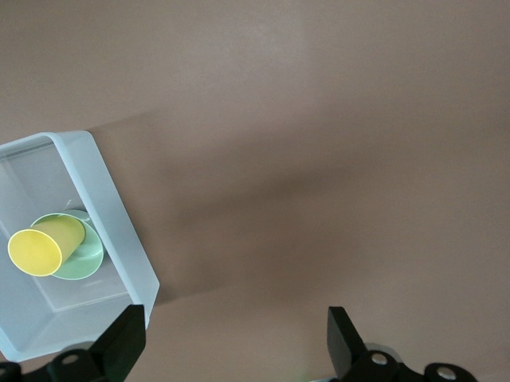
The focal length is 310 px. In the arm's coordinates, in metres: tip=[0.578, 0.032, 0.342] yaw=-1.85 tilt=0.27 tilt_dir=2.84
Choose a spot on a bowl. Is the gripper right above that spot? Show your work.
Bowl: at (82, 253)
Going straight down, the gripper lands at: (251, 157)
Error right in the image ≈ -0.271 m
Error up in the image ≈ -0.137 m
Image right, in the arm's axes = (cos(yaw), sin(yaw)) = (cos(-1.85), sin(-1.85)) = (-0.276, -0.961)
Image up, in the arm's axes = (-sin(yaw), cos(yaw)) = (0.961, -0.276)
Move = error right · image right + error up · image up = -0.271 · (-0.276, -0.961) + (-0.137) · (0.961, -0.276) = (-0.057, 0.298) m
Goal = tip + move = (0.578, 0.032) + (-0.057, 0.298) = (0.521, 0.330) m
Distance to move = √((-0.057)² + 0.298²) = 0.303 m
Lined up (within 0.02 m)? 0.303 ≥ 0.02, so no
